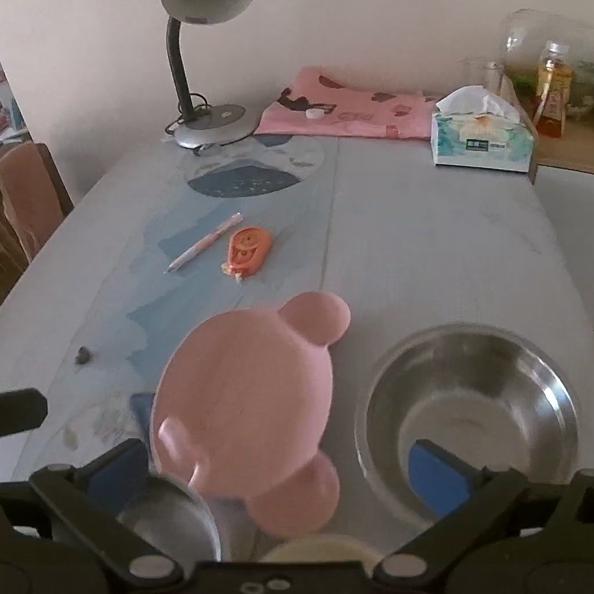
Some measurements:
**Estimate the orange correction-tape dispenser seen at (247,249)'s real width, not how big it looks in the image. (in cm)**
Roughly 5.0 centimetres

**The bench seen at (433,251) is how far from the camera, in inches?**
Roughly 19.2 inches

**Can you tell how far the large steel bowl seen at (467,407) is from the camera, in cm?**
Roughly 35.3 centimetres

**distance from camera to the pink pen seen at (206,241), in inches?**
Roughly 21.6 inches

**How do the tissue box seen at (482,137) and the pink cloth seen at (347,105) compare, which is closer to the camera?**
The tissue box

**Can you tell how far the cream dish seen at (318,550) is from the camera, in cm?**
Roughly 25.5 centimetres

